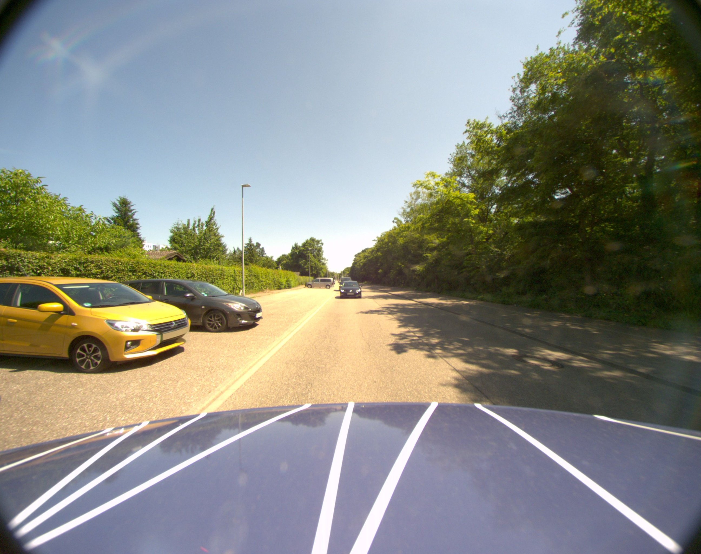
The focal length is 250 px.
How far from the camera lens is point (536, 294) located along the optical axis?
1480cm

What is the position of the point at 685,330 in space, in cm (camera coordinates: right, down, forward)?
(981, 150, 723)

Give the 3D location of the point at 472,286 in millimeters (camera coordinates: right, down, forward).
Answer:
(9344, 556, 19034)

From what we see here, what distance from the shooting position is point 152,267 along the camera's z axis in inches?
436

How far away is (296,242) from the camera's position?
260 ft

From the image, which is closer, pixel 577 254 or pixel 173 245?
pixel 577 254

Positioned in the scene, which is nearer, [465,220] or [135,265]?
[135,265]

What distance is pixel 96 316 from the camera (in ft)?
13.9

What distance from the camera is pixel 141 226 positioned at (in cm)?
3965

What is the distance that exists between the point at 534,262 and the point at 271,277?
23222 mm

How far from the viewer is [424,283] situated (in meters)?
33.0

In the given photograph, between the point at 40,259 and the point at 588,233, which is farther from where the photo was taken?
the point at 588,233

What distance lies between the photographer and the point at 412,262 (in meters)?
36.1

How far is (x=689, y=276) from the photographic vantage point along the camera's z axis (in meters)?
7.37

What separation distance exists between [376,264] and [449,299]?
44.8 meters

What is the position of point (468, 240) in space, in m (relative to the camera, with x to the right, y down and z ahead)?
(10.07, -3.37, 21.18)

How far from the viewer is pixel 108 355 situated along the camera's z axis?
3.84 m

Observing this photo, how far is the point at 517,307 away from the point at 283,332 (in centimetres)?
1269

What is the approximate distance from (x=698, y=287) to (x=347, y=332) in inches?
416

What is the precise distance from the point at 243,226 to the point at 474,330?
16.7 metres

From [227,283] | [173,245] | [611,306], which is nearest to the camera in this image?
[611,306]

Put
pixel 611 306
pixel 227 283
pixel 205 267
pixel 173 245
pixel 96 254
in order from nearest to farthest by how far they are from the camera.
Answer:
pixel 611 306 → pixel 96 254 → pixel 205 267 → pixel 227 283 → pixel 173 245

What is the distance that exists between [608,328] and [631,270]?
8.52 ft
